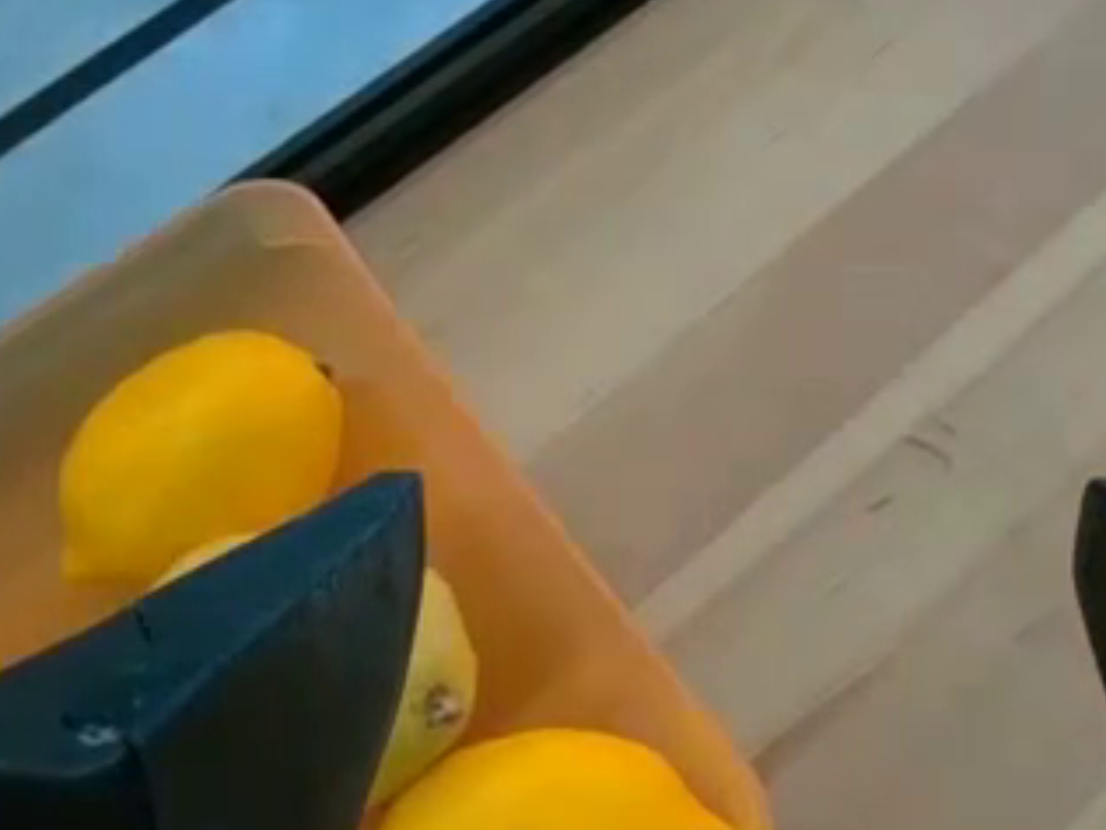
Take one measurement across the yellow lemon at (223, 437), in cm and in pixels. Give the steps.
Physical size ~ 6.3 cm
Endpoints: (61, 509), (333, 389)
Size in the image = sqrt((333 - 61)**2 + (509 - 389)**2) = 297 px
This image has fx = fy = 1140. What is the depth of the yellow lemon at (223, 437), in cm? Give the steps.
Depth = focal length * physical size / size in the image = 1140 * 6.3 / 297 = 24.2 cm
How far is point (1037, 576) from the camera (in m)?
0.252
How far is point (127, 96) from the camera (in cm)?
160.8
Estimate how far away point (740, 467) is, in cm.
27.5
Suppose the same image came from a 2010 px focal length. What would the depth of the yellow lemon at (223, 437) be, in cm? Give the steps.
Depth = focal length * physical size / size in the image = 2010 * 6.3 / 297 = 42.6 cm
